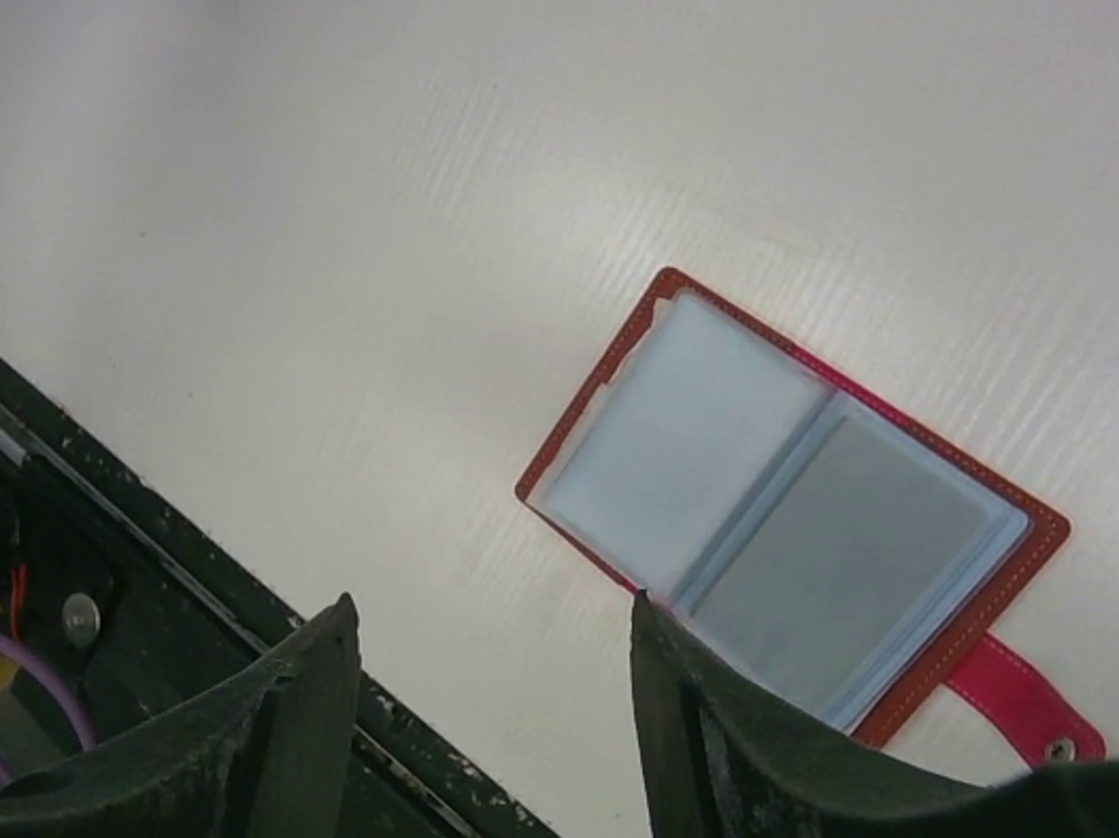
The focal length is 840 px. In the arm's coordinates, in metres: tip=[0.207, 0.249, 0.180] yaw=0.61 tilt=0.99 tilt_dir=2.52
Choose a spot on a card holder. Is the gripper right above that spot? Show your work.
Card holder: at (815, 532)
Where the gripper would land: (715, 583)
Gap right in the picture ≈ 0.034 m
Gap up in the picture ≈ 0.017 m
Picture right, in the arm's axes = (cos(yaw), sin(yaw)) = (cos(0.61), sin(0.61)) = (0.820, 0.573)
Picture up, in the arm's axes = (-sin(yaw), cos(yaw)) = (-0.573, 0.820)
Move = gap right × picture right + gap up × picture up = 0.034 × (0.820, 0.573) + 0.017 × (-0.573, 0.820) = (0.018, 0.033) m
New position = tip + move = (0.207, 0.249) + (0.018, 0.033) = (0.225, 0.282) m
Length of the move = √(0.018² + 0.033²) = 0.038 m
Lined up (within 0.02 m)? 0.038 ≥ 0.02, so no
